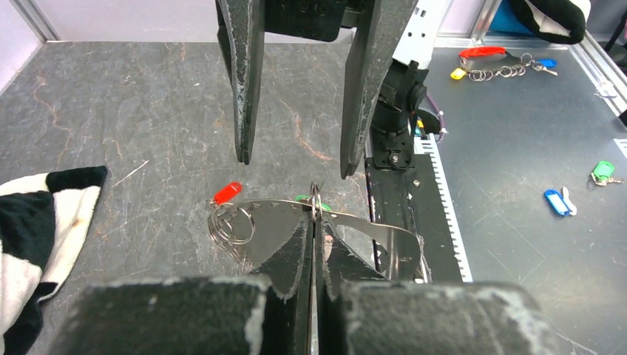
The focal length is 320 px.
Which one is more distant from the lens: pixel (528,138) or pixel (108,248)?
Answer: Pixel (528,138).
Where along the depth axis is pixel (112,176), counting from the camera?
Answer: 52.0cm.
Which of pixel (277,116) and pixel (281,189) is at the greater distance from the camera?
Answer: Pixel (277,116).
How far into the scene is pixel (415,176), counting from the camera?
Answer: 52.9cm.
